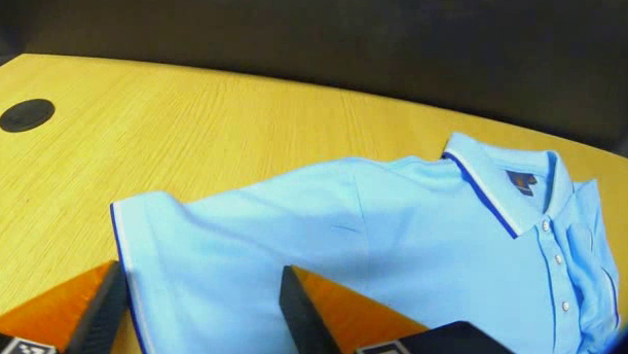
Question: Could you work out the distance between the spot at pixel x=211, y=226 and the spot at pixel x=249, y=333?
[A] 3.8in
[B] 2.6in
Answer: B

Question: Depth estimate for the spot at pixel x=131, y=204, please.
[A] 5.9in
[B] 12.5in
Answer: A

Question: quick check: the spot at pixel x=211, y=226 or the spot at pixel x=223, y=174 closer to cam?
[A] the spot at pixel x=223, y=174
[B] the spot at pixel x=211, y=226
Answer: B

Question: what is distance of the spot at pixel x=125, y=14 to the camera
[A] 14.8in
[B] 3.2in
[C] 5.4in
[D] 8.9in
Answer: D

Question: quick check: the spot at pixel x=207, y=60 or the spot at pixel x=249, y=333 closer to cam?
[A] the spot at pixel x=207, y=60
[B] the spot at pixel x=249, y=333
Answer: B

Question: Find the distance between the spot at pixel x=127, y=309 and the camera.
[A] 8.3in
[B] 1.4in
[C] 2.6in
[D] 4.6in
Answer: D

Question: What is the distance between the spot at pixel x=127, y=309 and the spot at pixel x=223, y=174, measured point to point?
[A] 4.1in
[B] 7.7in
Answer: A

